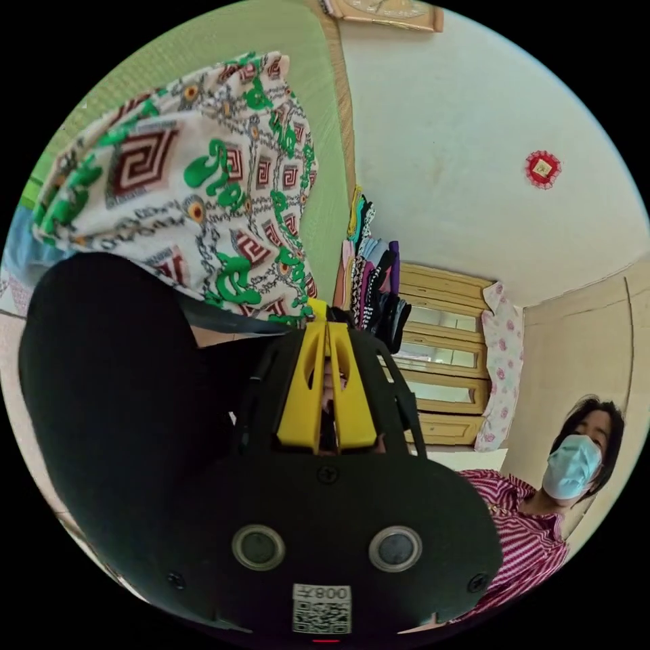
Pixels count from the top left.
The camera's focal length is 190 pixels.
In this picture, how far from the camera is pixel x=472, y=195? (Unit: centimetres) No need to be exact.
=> 93
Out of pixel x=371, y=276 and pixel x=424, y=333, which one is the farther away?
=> pixel x=424, y=333
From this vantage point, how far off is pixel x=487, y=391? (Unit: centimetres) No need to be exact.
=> 167
